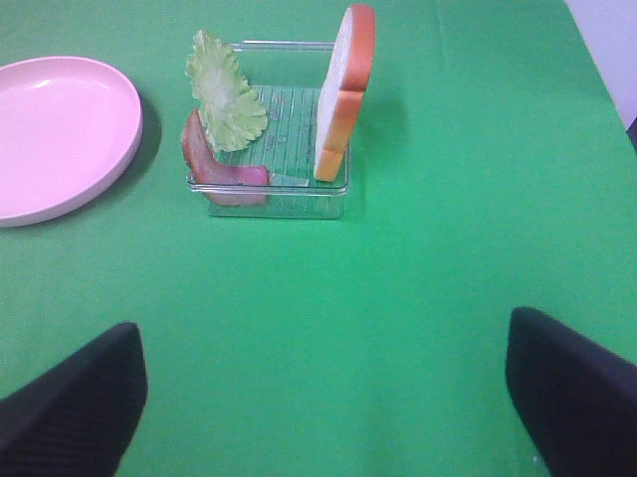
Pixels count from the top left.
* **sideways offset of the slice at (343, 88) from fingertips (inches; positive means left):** -0.9
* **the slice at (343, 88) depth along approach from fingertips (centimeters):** 25.9
